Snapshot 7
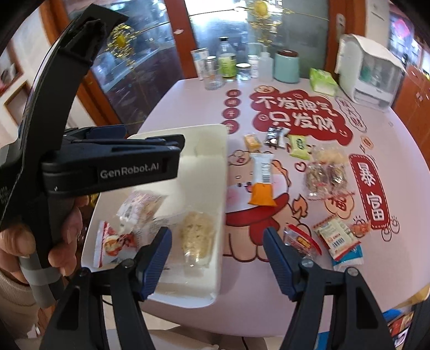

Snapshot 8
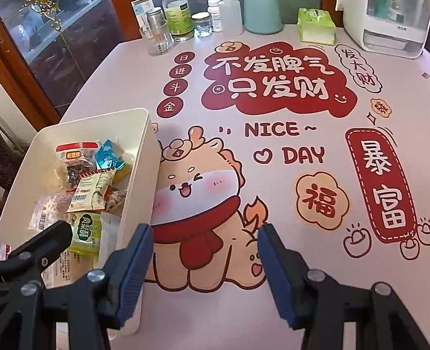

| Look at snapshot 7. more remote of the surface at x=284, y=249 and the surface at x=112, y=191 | The surface at x=112, y=191. |
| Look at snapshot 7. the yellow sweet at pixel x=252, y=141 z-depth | 379 mm. |
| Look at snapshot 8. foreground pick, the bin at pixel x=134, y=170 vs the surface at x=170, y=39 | The bin at pixel x=134, y=170. |
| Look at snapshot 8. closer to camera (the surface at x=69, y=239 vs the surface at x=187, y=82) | The surface at x=69, y=239. |
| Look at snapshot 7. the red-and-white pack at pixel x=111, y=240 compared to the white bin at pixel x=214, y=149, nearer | The red-and-white pack. |
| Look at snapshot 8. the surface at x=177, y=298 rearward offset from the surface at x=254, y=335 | 36 mm. |
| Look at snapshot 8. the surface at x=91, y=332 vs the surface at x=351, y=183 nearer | The surface at x=91, y=332. |
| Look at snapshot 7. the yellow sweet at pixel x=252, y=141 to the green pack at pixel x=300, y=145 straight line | 112 mm. |
